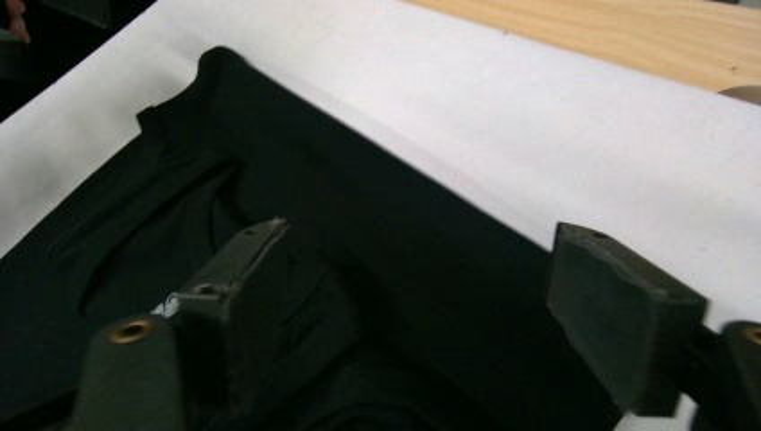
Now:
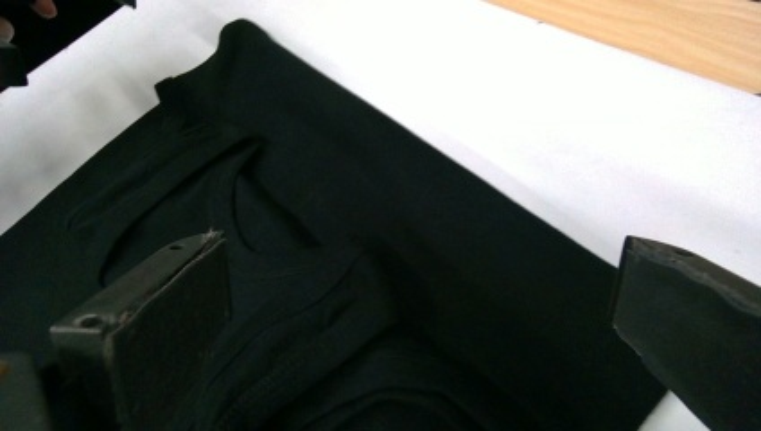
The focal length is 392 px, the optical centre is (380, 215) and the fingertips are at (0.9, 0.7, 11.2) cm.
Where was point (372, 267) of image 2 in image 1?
[340, 282]
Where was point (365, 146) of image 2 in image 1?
[338, 164]
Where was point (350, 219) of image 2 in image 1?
[322, 237]
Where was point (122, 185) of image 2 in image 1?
[105, 213]
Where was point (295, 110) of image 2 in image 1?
[271, 132]
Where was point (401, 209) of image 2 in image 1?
[370, 223]
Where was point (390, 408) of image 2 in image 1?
[359, 425]
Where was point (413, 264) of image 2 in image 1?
[380, 278]
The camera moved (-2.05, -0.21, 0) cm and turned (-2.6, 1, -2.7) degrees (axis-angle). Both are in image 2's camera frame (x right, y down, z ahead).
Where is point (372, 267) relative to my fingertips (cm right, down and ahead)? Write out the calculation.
In image 1: (340, 282)
Lens distortion: small
Without the rotation = (340, 282) rotated by (2.6, -1, 2.7) degrees = (331, 262)
Disparity in x = 331 - 372 = -41 px
Pixels from centre = 331 - 380 = -49 px
Depth = (focal length * move right - pixels from centre * move ahead) / disparity = (392 * (-2.05) - (-49) * 0) / (-41) = (-803.6 - 0) / (-41) = -803.6 / (-41) = 19.6 cm
Right of the camera = (x - centre x) * depth / focal length = (372 - 380) * 19.6 / 392 = -0.4 cm
Down from the camera = (y - centre y) * depth / focal length = (267 - 215) * 19.6 / 392 = 2.6 cm
Offset = (right, down, depth) - fingertips = (-0.4, 2.6, 19.6) - (0.9, 0.7, 11.2) = (-1.3, 1.9, 8.4) cm
Between the fingers? no
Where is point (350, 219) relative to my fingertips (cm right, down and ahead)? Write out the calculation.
In image 1: (322, 237)
Lens distortion: small
Without the rotation = (322, 237) rotated by (2.6, -1, 2.7) degrees = (315, 216)
Disparity in x = 315 - 350 = -35 px
Pixels from centre = 315 - 380 = -65 px
Depth = (focal length * move right - pixels from centre * move ahead) / disparity = (392 * (-2.05) - (-65) * 0) / (-35) = (-803.6 - 0) / (-35) = -803.6 / (-35) = 23.0 cm
Right of the camera = (x - centre x) * depth / focal length = (350 - 380) * 23.0 / 392 = -1.8 cm
Down from the camera = (y - centre y) * depth / focal length = (219 - 215) * 23.0 / 392 = 0.2 cm
Offset = (right, down, depth) - fingertips = (-1.8, 0.2, 23.0) - (0.9, 0.7, 11.2) = (-2.7, -0.5, 11.8) cm
Between the fingers? no
